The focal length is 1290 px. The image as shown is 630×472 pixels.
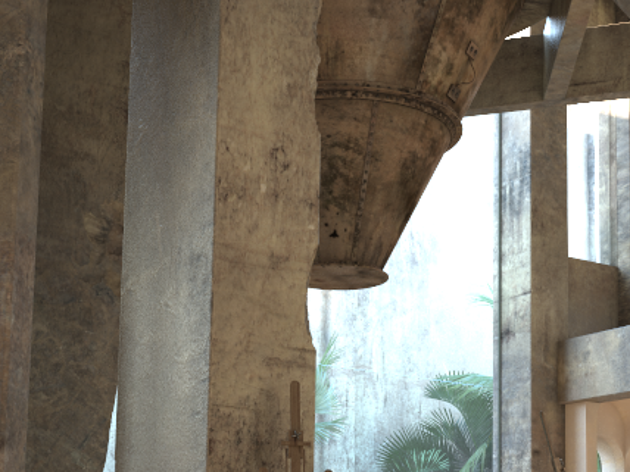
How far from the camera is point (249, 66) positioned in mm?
6840

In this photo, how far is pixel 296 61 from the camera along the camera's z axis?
7.02m

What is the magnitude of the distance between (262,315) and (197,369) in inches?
17.1

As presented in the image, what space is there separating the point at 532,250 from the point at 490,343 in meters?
46.8

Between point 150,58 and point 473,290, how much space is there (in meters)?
53.7

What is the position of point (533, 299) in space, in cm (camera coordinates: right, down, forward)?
(245, 72, 1473)

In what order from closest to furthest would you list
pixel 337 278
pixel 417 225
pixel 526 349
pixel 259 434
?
pixel 259 434 → pixel 337 278 → pixel 526 349 → pixel 417 225

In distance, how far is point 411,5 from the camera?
33.0ft

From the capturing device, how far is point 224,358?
20.9ft

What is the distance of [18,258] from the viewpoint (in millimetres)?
7453

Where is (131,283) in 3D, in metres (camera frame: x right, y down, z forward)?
(-1.03, 0.26, 7.24)

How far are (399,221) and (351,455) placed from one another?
146 ft

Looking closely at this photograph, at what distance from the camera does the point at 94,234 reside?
1009 cm

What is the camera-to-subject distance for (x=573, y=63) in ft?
38.1

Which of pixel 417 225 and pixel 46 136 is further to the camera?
pixel 417 225

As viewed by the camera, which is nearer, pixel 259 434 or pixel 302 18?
pixel 259 434

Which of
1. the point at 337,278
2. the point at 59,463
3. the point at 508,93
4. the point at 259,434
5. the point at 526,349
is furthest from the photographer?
the point at 526,349

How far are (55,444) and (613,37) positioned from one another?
6.36 metres

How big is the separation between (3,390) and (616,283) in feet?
32.8

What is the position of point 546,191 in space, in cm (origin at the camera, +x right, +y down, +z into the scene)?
(264, -48, 1519)

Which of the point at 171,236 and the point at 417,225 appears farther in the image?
the point at 417,225

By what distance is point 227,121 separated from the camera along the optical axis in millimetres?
6688

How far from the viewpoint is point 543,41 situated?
41.1ft
